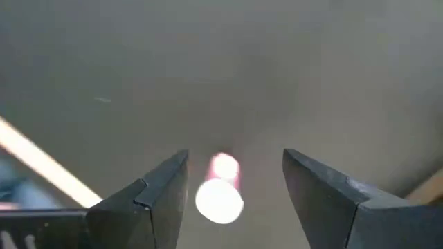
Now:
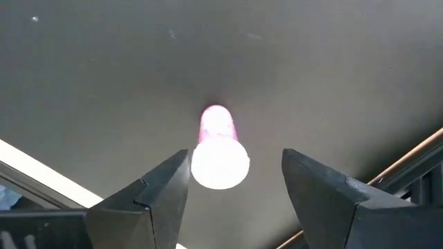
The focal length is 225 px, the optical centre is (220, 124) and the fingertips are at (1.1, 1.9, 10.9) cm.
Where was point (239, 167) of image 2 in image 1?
[234, 207]
